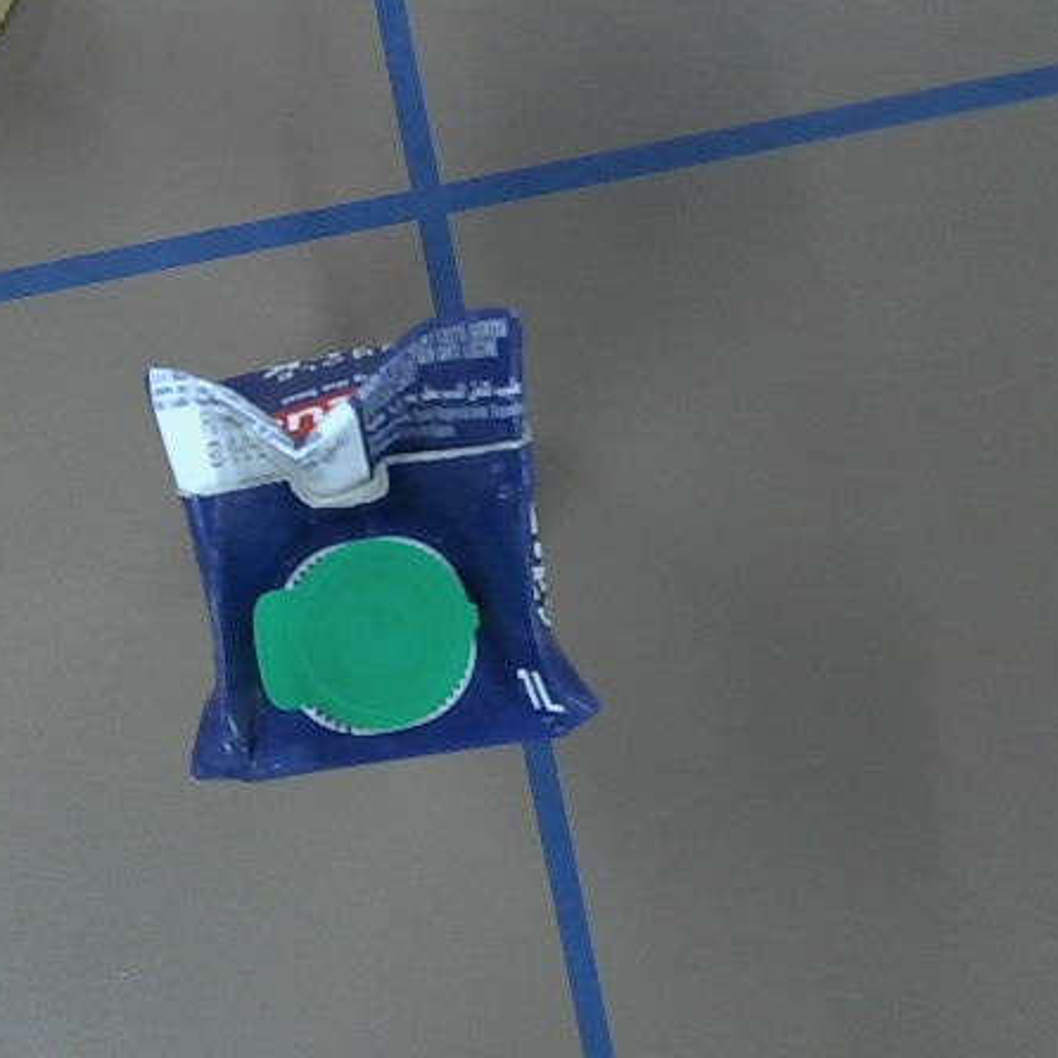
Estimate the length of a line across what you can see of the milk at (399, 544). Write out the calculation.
Actual size ≈ 5.4 cm
Opposite edges: (204, 580), (535, 520)
Apparent size = sqrt((535 - 204)^2 + (580 - 520)^2) = 336 px
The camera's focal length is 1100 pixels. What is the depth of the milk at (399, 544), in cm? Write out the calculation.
Distance = focal length * actual size / apparent size = 1100 * 5.4 / 336 = 17.7 cm
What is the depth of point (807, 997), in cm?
37.4
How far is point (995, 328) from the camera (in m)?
0.372
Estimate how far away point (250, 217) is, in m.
0.370
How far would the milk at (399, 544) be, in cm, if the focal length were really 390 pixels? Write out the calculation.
Distance = focal length * actual size / apparent size = 390 * 5.4 / 336 = 6.3 cm
